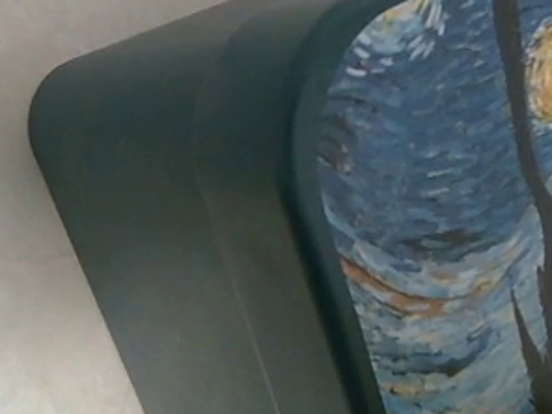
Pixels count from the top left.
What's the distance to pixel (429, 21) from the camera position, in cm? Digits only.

7.0

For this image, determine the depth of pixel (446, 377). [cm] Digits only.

7.7

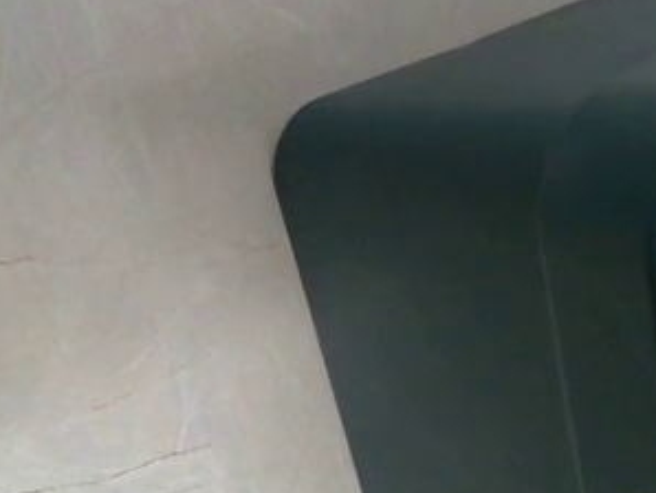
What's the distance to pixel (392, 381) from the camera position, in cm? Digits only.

13.5

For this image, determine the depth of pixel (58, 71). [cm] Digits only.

12.0

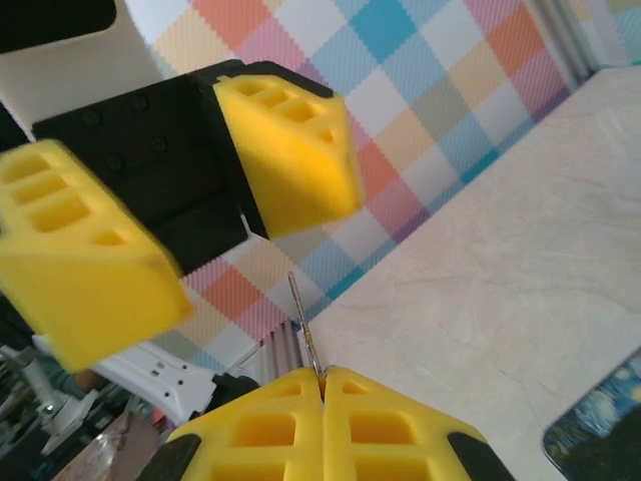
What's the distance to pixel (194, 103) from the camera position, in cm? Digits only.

14.2

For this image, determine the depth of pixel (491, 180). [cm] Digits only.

65.7

